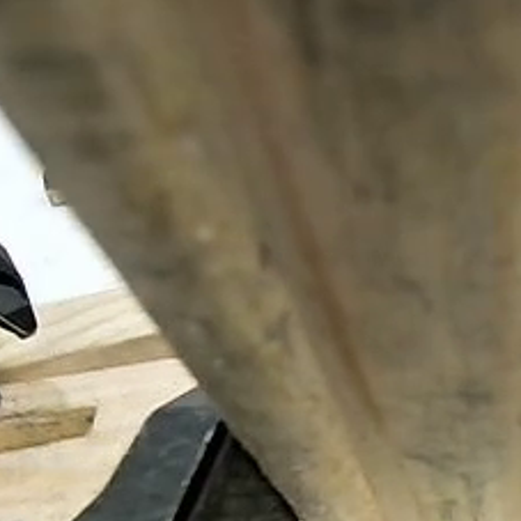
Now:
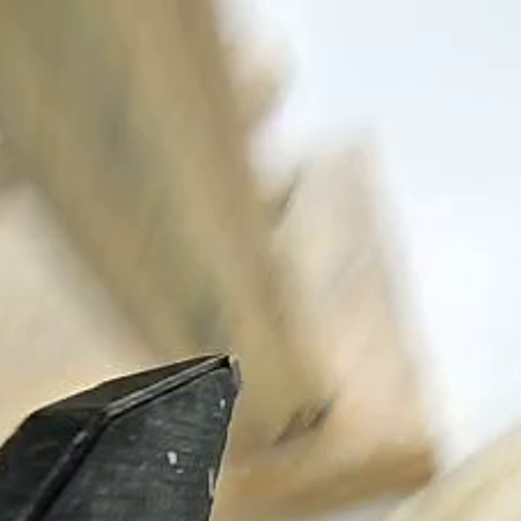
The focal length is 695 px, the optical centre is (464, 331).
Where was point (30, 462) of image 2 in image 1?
on the gripper
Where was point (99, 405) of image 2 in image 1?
on the gripper
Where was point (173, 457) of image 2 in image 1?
on the gripper
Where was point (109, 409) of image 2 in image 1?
on the gripper
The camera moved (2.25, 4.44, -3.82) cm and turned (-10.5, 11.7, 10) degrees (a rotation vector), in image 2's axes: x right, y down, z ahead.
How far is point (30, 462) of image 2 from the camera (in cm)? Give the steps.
Same point in image 1: it moves with the camera, so can't triangulate
Depth by eye ~ 6.5 cm
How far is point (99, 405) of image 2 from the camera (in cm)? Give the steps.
Same point in image 1: it moves with the camera, so can't triangulate
Depth by eye ~ 7.2 cm
